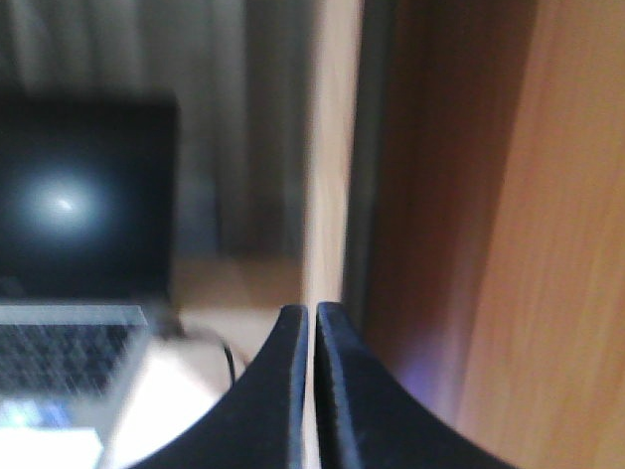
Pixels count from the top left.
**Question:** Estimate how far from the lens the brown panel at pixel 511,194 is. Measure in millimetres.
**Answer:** The camera is 325 millimetres from the brown panel at pixel 511,194.

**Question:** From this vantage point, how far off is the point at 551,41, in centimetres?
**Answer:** Roughly 28.4 centimetres.

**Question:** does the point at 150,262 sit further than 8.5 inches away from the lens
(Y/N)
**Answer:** Y.

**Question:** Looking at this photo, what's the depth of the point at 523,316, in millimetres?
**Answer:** 319 millimetres.

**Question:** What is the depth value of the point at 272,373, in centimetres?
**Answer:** Its depth is about 8.4 centimetres.

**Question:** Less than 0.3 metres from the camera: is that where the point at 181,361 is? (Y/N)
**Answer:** N.

